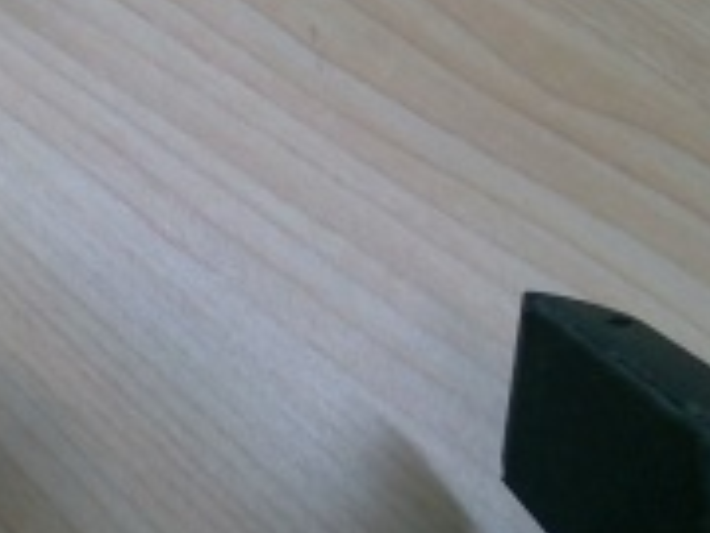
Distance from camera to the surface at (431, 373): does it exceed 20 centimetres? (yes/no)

No

